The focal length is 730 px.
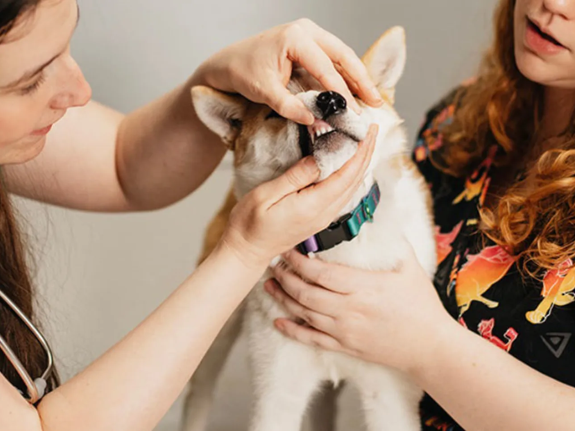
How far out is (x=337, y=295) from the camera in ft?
3.51

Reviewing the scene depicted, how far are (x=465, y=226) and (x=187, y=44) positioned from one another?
0.95 meters

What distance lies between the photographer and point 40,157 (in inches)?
50.3

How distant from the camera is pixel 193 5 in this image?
1.88 m

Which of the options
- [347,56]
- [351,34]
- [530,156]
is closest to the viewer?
[347,56]

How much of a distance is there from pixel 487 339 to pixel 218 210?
26.7 inches

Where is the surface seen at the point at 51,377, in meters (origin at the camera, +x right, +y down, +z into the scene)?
(-0.36, 0.25, 1.11)

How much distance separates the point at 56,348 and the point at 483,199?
40.8 inches

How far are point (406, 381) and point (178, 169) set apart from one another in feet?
1.77

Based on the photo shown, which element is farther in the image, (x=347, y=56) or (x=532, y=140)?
(x=532, y=140)

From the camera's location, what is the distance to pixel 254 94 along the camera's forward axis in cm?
105

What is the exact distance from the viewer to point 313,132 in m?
1.02

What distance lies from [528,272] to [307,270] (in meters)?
0.33

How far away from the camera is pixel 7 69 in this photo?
0.81 metres

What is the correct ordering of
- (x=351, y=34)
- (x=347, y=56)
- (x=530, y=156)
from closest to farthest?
(x=347, y=56) → (x=530, y=156) → (x=351, y=34)

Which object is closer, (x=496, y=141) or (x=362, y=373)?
(x=362, y=373)

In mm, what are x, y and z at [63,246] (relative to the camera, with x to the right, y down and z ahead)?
(-580, 81, 1877)

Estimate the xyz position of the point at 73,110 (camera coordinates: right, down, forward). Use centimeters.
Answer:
(-39, -19, 131)

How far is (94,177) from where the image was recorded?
1344 millimetres

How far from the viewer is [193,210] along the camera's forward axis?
2.16m

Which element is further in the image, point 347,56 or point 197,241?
point 197,241

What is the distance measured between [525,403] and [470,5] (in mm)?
1353

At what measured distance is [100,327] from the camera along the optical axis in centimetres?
201
